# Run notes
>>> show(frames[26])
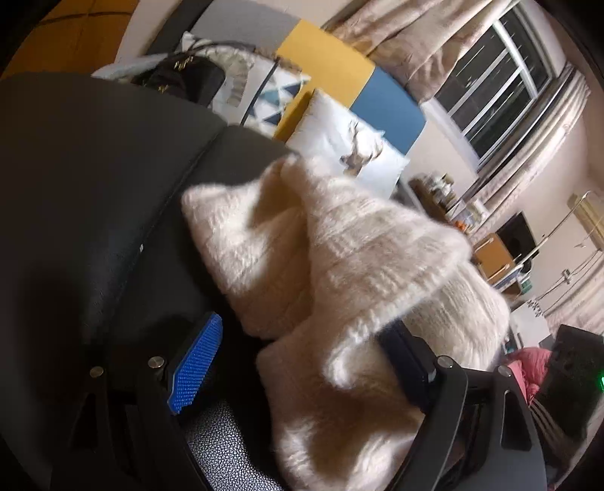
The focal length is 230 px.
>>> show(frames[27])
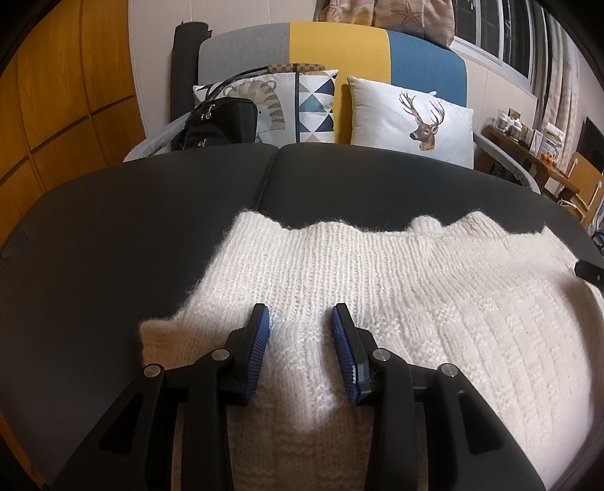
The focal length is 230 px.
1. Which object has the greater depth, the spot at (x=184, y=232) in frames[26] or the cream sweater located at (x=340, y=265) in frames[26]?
The spot at (x=184, y=232) in frames[26]
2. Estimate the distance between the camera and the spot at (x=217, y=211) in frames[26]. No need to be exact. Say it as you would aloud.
Seventeen centimetres
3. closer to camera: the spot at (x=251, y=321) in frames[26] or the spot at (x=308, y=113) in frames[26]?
The spot at (x=251, y=321) in frames[26]
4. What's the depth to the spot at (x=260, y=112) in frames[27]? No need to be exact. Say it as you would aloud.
Sixty-three centimetres
